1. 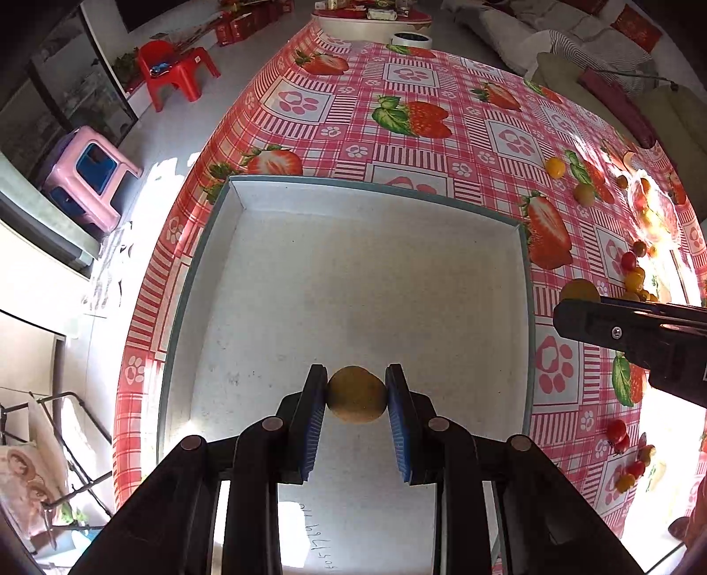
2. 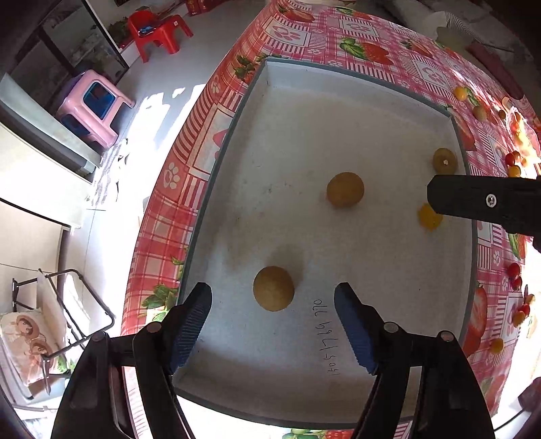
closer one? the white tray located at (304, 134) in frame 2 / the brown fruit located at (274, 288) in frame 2 The brown fruit
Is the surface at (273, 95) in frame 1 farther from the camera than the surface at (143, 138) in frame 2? No
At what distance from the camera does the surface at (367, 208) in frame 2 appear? Approximately 14.7 centimetres
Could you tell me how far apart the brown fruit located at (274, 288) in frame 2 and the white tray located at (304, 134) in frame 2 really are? Approximately 12.6 centimetres
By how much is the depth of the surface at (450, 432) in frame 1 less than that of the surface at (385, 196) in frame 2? 7.5 centimetres
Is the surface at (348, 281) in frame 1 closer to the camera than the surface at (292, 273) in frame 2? No
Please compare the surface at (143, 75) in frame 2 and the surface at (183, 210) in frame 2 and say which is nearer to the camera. The surface at (183, 210) in frame 2
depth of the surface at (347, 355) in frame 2 Approximately 12.4 centimetres
